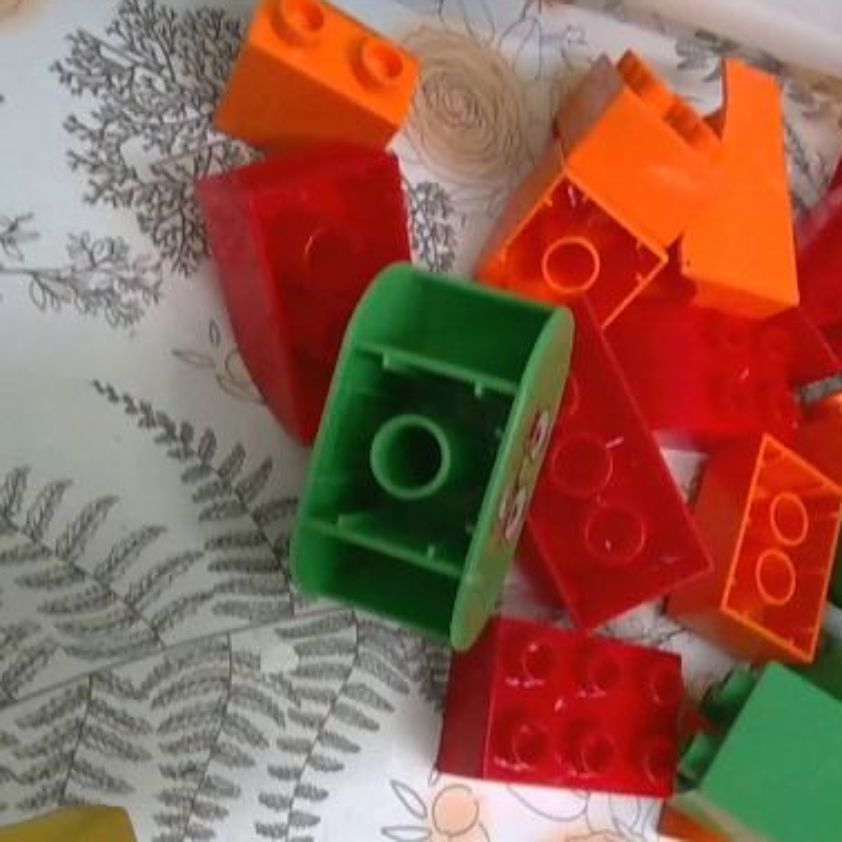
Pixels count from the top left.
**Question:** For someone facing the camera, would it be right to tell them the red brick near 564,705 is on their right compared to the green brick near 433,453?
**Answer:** no

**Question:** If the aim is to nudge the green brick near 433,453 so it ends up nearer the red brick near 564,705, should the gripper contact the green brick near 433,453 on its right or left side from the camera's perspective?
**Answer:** left

